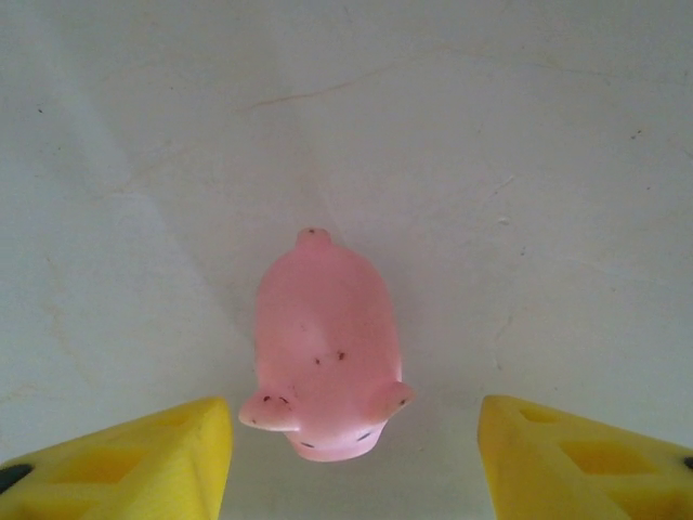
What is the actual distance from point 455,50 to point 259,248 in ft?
0.237

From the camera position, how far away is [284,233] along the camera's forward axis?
4.27 inches

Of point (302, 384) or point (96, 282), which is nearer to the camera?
point (302, 384)

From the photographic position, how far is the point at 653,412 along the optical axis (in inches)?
4.18

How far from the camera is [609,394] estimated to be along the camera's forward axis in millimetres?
106

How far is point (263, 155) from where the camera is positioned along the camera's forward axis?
0.109m

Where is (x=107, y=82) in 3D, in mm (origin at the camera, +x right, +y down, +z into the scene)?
(-63, -46, 110)

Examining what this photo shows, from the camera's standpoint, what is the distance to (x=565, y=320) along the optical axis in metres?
0.107

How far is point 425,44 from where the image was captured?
0.362ft

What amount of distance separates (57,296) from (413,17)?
0.117 metres

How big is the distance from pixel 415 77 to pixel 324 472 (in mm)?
103

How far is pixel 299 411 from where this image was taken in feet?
0.266

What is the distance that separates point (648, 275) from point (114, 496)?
0.123 metres

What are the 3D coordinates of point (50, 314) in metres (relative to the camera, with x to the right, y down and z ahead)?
(-0.076, 0.014, 0.108)

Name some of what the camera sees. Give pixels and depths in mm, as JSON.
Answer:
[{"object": "table", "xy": [520, 163], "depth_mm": 109}]

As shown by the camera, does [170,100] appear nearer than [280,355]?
No

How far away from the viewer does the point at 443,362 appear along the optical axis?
107 mm
